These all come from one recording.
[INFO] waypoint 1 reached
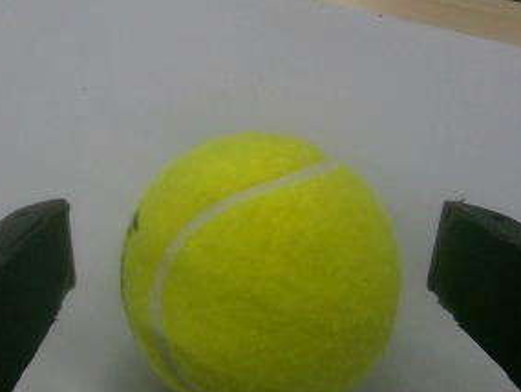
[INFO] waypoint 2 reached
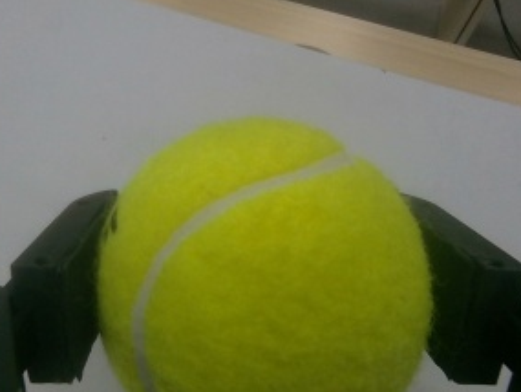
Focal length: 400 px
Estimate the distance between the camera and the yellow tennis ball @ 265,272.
About 0.059 meters
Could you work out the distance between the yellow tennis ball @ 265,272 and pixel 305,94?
About 0.185 meters
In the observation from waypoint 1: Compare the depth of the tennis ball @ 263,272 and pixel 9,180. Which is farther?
Pixel 9,180
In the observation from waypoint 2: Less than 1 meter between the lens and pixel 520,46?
Nope
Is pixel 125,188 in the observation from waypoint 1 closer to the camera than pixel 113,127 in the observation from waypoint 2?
Yep
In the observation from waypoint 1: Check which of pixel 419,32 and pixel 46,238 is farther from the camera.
Pixel 419,32
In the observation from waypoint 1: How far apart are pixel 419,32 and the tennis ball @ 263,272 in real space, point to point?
About 0.211 meters
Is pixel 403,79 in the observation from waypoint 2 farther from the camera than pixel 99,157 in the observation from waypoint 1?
Yep
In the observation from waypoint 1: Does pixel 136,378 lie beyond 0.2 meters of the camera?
Nope
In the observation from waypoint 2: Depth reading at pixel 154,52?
About 0.232 meters
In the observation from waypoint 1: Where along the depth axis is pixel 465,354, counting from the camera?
About 0.135 meters
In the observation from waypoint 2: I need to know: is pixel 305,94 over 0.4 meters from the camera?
Nope
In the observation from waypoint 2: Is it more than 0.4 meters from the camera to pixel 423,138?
Nope
